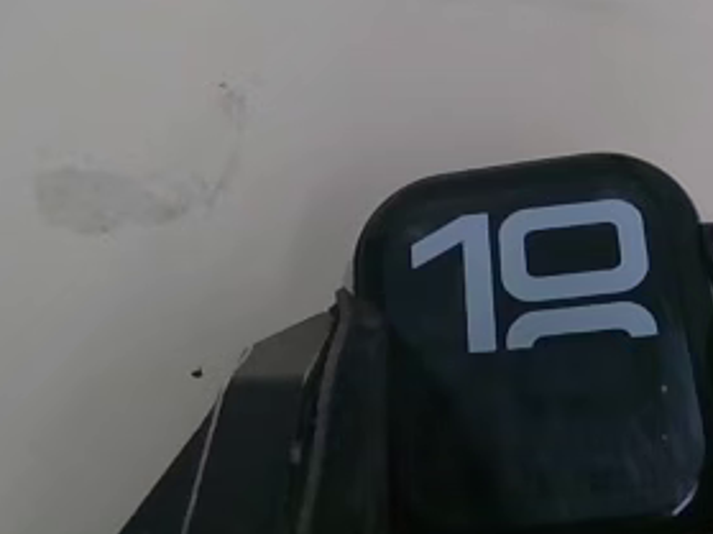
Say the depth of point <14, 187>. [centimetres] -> 13.0
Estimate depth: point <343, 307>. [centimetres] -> 9.4
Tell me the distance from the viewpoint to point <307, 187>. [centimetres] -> 12.6
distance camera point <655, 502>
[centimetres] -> 8.5
